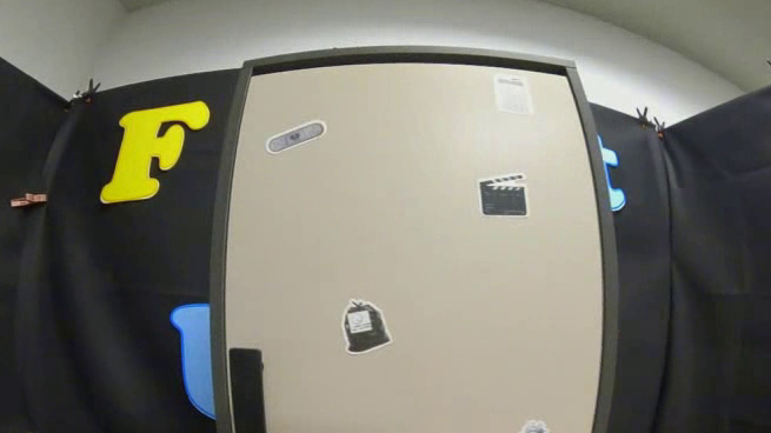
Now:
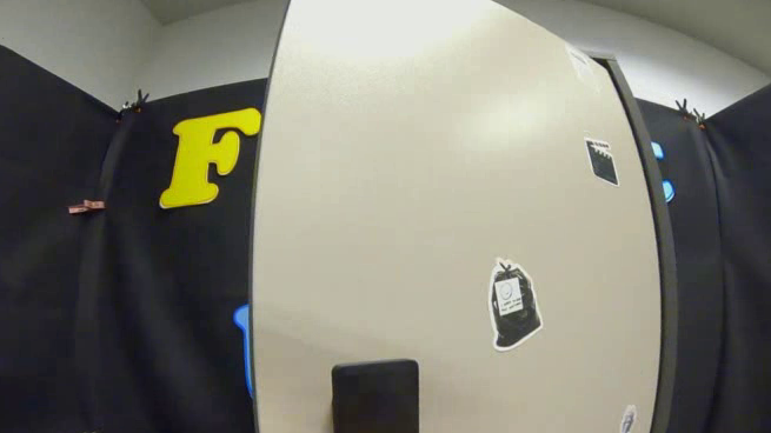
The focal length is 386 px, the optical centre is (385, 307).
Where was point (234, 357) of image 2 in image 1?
[172, 356]
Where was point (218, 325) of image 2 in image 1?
[155, 324]
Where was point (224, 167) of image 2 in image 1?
[166, 162]
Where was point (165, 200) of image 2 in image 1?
[105, 195]
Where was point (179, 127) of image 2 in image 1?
[126, 119]
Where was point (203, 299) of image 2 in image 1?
[140, 297]
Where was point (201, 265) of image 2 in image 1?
[139, 263]
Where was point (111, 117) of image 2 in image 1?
[60, 106]
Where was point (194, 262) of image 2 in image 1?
[131, 259]
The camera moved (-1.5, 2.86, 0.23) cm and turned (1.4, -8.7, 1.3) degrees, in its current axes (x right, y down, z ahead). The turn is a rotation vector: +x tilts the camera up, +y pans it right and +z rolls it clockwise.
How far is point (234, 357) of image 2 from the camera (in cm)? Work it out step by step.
Match in image 1: (172, 356)
Lens distortion: too large to triangulate
Depth ≈ 82.2 cm
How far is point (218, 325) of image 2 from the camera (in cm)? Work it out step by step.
Match in image 1: (155, 324)
Lens distortion: too large to triangulate
Depth ≈ 82.6 cm
